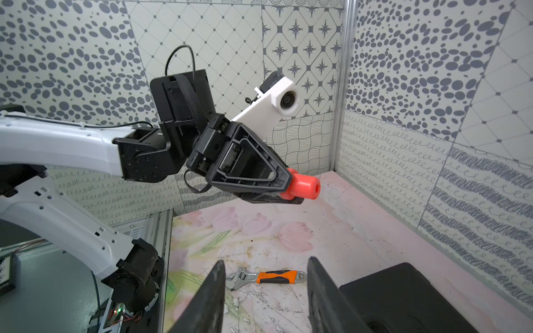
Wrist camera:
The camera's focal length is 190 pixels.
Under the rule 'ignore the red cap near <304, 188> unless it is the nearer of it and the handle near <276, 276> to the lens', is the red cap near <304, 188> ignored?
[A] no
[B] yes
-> A
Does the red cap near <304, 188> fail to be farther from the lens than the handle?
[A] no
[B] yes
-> B
